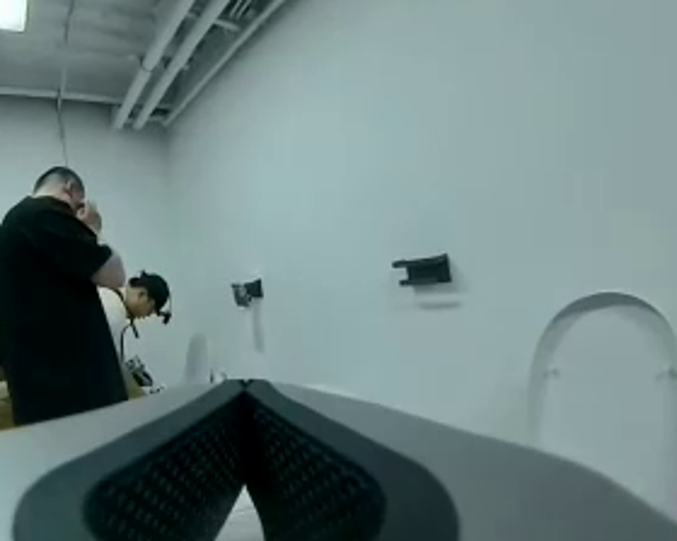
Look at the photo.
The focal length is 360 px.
From where this photo was taken, how far away is the spot at (533, 37)? Give it in meters. Answer in JSON. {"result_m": 0.92}
At what distance from the camera does the spot at (455, 216) appear? Give it in meters. Answer in JSON. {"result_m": 1.22}
Camera distance of the spot at (327, 225)? Give it in meters. Answer in JSON. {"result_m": 1.63}
I need to know which is nearer the camera, the spot at (330, 6) or the spot at (90, 194). Answer in JSON. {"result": "spot at (330, 6)"}
Need depth of the spot at (354, 148) from the camera. Give it in meters. Answer in JSON. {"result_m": 1.46}
In this photo, does the spot at (419, 397) lie less than 3 metres from the point the shot was taken from? Answer in JSON. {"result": true}
In three-dimensional space, how far apart are the spot at (90, 194) and the spot at (455, 216)? Give it in meters. Answer in JSON. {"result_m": 2.62}
